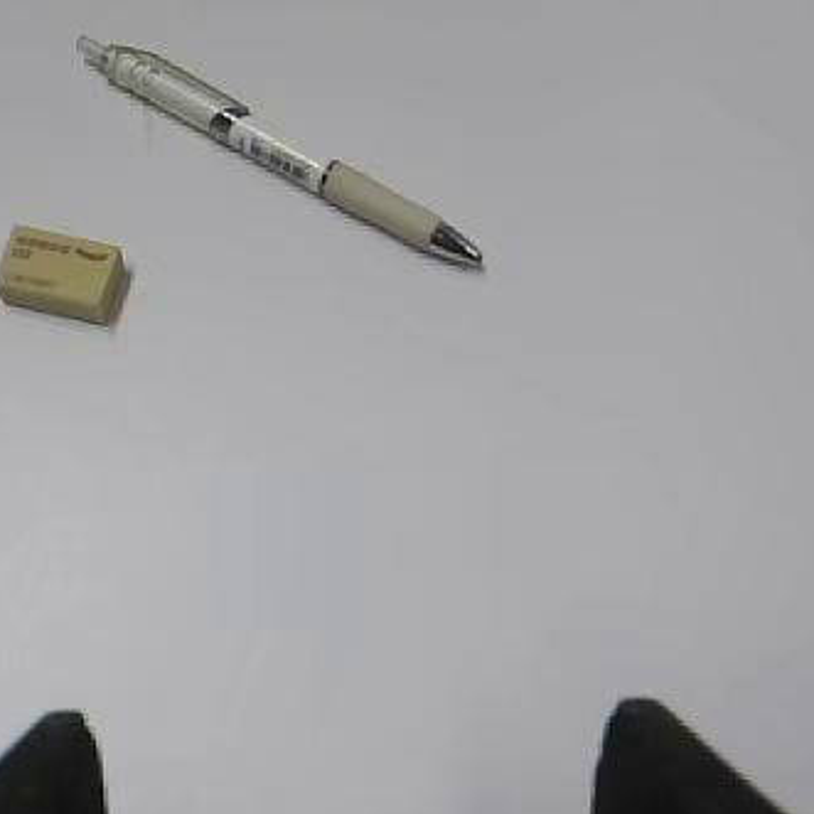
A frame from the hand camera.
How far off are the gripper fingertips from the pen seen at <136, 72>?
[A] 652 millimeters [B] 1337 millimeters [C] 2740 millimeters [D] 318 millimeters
D
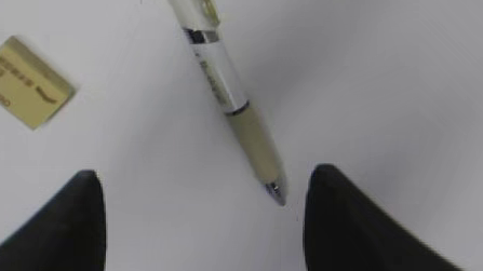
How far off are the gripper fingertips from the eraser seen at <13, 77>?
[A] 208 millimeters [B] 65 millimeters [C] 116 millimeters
C
